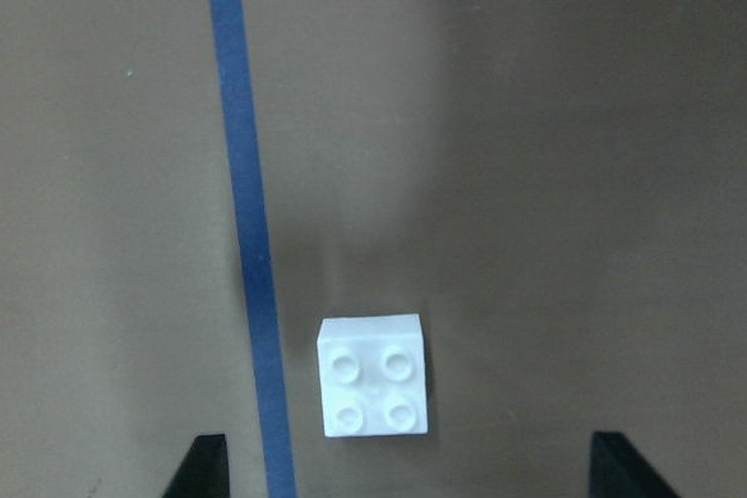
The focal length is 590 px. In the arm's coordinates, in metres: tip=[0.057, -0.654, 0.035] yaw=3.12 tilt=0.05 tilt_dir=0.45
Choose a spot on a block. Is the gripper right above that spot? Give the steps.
Block: at (369, 355)
Going straight down, the gripper lands at: (410, 410)
Offset right in the picture ≈ -0.011 m
Offset up in the picture ≈ 0.015 m
Picture right, in the arm's axes = (cos(yaw), sin(yaw)) = (cos(3.12), sin(3.12)) = (-1.000, 0.022)
Picture up, in the arm's axes = (-sin(yaw), cos(yaw)) = (-0.022, -1.000)
Move = offset right · picture right + offset up · picture up = -0.011 · (-1.000, 0.022) + 0.015 · (-0.022, -1.000) = (0.011, -0.015) m
Target = tip + move = (0.057, -0.654) + (0.011, -0.015) = (0.068, -0.669) m
Length of the move = √(0.011² + (-0.015)²) = 0.019 m
Lined up (within 0.02 m)? 0.019 < 0.02, so yes
